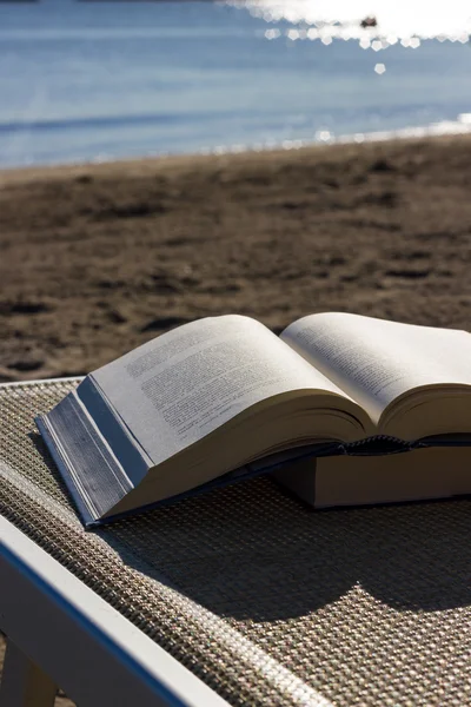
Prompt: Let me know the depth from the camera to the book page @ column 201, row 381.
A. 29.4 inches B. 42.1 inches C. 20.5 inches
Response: B. 42.1 inches

